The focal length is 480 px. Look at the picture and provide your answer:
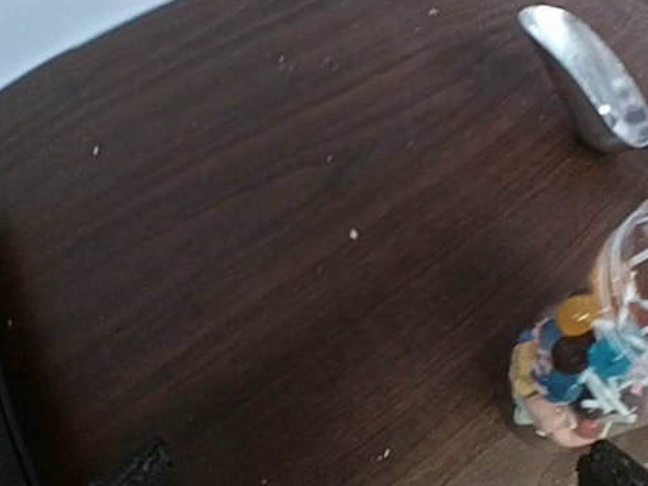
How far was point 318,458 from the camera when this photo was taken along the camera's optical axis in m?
0.20

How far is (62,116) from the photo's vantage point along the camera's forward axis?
1.019 ft

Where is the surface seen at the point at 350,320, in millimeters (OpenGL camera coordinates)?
(13, -37, -231)

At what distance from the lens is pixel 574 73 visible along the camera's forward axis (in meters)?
0.25

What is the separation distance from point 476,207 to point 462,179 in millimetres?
20

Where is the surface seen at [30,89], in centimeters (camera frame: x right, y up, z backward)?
(-24.1, 12.0, -33.0)

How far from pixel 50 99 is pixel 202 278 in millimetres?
211

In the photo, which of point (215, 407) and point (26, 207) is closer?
point (215, 407)

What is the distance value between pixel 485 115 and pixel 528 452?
210 millimetres

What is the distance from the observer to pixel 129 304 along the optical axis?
0.24m

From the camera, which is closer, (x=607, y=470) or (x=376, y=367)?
(x=607, y=470)

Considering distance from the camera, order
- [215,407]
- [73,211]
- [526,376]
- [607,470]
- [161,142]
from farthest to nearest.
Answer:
[161,142], [73,211], [215,407], [526,376], [607,470]

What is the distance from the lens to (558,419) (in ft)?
0.55

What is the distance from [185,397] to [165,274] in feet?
0.22

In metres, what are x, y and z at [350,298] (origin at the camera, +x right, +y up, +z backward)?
(0.013, -0.027, -0.236)

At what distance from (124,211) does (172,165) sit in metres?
0.04

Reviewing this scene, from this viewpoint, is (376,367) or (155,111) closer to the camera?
(376,367)

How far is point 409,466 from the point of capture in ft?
0.64

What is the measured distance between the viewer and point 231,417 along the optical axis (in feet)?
0.68

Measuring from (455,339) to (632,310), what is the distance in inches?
4.63

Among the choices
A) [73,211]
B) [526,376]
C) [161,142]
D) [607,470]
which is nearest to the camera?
[607,470]

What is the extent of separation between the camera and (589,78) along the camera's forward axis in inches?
10.12

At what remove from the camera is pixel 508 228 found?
254mm
